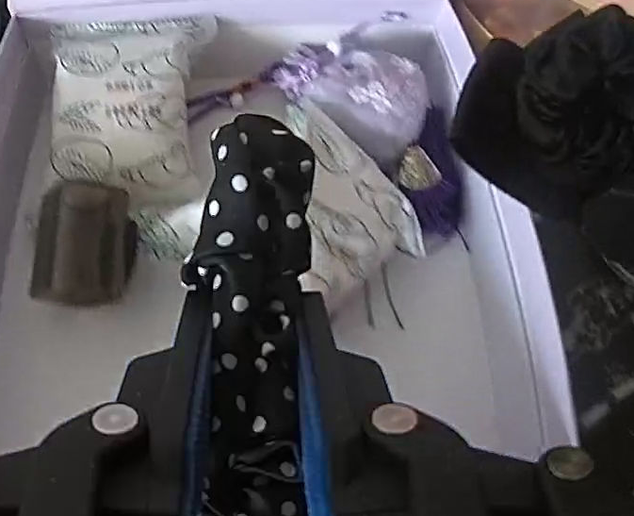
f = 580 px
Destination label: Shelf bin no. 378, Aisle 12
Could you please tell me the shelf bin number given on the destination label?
The shelf bin number on the label is 378.
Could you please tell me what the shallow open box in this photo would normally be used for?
A box like this is normally used for storing or carrying small items together.
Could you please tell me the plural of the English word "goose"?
Geese
Which object lies further away from the lens, the purple pouch near (375, 87) or the spot at (346, 375)?
purple pouch near (375, 87)
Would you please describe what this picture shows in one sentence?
A gripper holds a black fabric item with white dots above an open pale box containing printed packets, a sheer lilac pouch, a purple tassel and a small dark brown object.
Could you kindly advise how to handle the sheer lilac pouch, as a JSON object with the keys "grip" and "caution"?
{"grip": "gentle", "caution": "Avoid snagging or tearing the thin material."}
